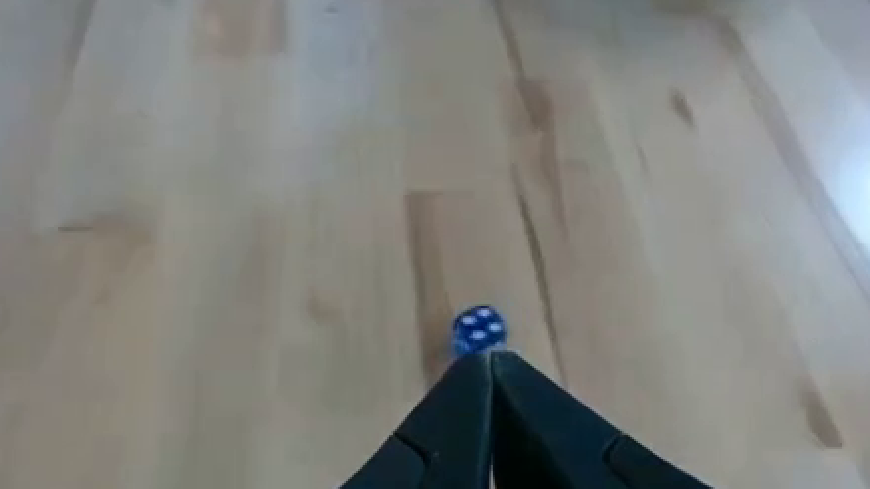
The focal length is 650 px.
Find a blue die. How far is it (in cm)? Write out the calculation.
Position in the image: (479, 330)
Endpoints: (450, 334), (505, 324)
Span in pixels = √((505 - 450)² + (334 - 324)²) = 56 px
Actual span ≈ 1.8 cm
Distance from the camera = focal length × actual span / span in pixels = 650 × 1.8 / 56 = 20.9 cm
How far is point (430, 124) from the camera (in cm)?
26.7
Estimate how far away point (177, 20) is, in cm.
28.9
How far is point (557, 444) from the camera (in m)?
0.074
